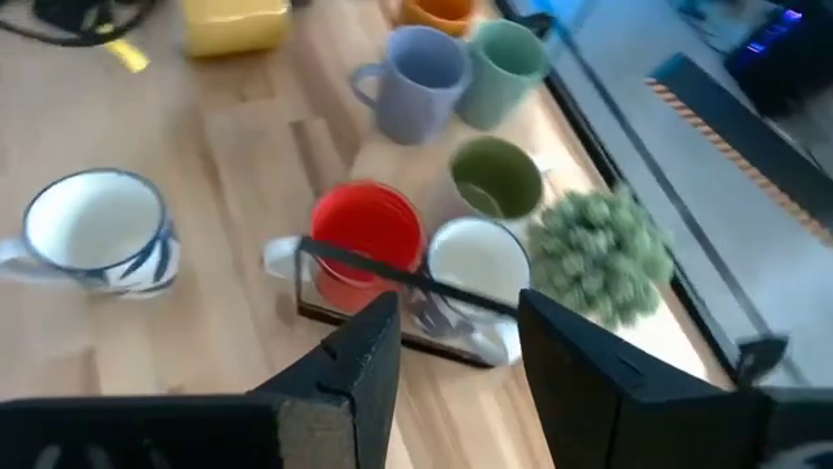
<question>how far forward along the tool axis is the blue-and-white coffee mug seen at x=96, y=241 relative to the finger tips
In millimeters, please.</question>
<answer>193 millimeters</answer>
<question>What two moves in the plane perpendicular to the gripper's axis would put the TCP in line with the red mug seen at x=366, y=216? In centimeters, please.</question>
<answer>5.8 centimeters left, 5.1 centimeters down</answer>
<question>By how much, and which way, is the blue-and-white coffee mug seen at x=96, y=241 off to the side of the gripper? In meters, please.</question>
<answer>0.256 meters left</answer>
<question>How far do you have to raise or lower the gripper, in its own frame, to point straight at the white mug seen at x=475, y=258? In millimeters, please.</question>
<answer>77 millimeters down</answer>
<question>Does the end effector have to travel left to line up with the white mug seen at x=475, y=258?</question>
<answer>no</answer>
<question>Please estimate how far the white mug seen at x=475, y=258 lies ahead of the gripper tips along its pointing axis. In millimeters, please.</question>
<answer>205 millimeters</answer>
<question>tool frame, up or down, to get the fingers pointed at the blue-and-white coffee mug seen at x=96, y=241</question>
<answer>down</answer>
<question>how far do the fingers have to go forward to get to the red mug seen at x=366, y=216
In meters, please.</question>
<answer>0.229 meters</answer>
